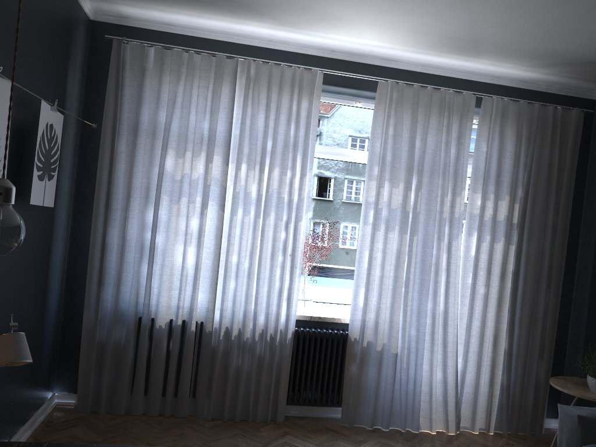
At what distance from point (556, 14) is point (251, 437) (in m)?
3.44

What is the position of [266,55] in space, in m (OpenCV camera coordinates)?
(-0.25, -1.42, 4.13)

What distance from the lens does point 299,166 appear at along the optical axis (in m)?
4.04

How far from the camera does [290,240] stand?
405 centimetres

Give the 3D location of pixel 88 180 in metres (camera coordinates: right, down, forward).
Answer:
(-1.60, -0.39, 3.96)

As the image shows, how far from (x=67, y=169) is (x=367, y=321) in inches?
99.8

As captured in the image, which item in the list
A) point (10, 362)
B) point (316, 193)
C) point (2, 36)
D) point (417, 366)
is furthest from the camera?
point (316, 193)

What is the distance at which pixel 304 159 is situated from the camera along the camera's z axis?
3.98m

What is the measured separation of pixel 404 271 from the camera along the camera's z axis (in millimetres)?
4135

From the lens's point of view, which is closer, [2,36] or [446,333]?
[2,36]

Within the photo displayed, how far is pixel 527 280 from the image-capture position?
14.2ft

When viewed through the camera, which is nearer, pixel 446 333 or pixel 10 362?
pixel 10 362

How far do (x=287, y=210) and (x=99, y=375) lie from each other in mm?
1887

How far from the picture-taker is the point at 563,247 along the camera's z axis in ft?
14.3

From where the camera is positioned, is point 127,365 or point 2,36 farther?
point 127,365

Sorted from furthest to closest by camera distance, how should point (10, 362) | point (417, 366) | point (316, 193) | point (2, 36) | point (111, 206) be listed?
1. point (316, 193)
2. point (417, 366)
3. point (111, 206)
4. point (2, 36)
5. point (10, 362)

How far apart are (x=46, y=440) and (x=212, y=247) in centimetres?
169

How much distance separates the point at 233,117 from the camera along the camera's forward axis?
12.9ft

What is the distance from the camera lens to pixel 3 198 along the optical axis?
1142mm

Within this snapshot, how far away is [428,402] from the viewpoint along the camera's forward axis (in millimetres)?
4195

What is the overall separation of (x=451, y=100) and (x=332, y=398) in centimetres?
259

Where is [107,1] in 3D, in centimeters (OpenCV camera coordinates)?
(-135, -164, 367)

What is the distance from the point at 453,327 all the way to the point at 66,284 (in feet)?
10.1
